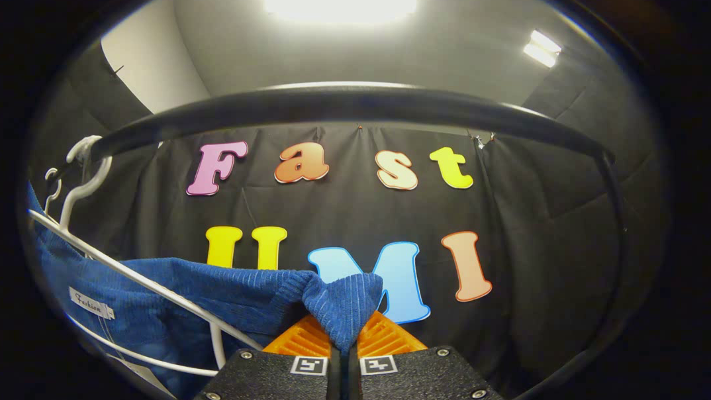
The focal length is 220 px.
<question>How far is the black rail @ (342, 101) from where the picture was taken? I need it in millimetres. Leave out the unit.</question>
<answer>68</answer>
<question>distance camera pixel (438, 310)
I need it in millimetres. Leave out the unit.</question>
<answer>536</answer>
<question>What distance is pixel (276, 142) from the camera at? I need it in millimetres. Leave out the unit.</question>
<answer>910</answer>
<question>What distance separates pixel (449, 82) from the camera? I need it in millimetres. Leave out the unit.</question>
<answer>1666</answer>
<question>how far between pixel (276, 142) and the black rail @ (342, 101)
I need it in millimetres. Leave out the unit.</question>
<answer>956</answer>
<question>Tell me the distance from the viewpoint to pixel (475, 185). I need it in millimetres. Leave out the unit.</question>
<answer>862</answer>
